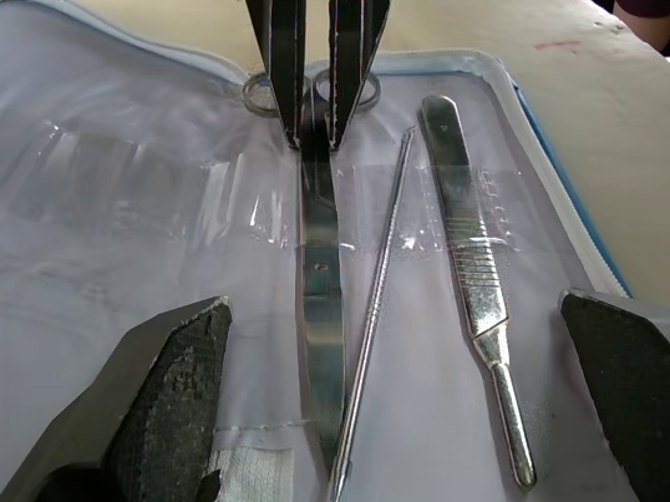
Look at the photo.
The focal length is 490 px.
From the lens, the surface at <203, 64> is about 18 centimetres away.
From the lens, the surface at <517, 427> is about 8 centimetres away.
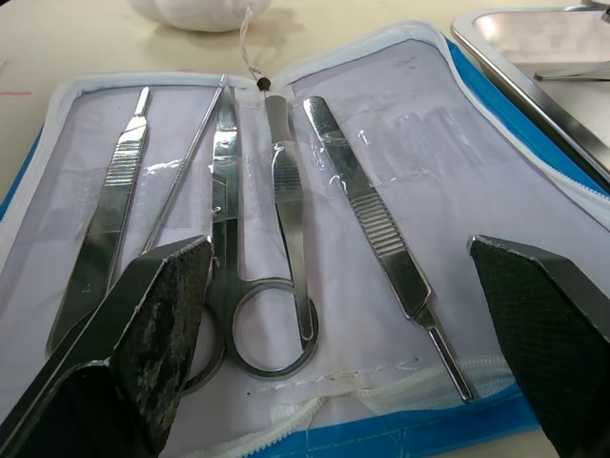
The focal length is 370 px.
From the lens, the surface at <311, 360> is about 9 centimetres away.
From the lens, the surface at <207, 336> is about 9 centimetres away.
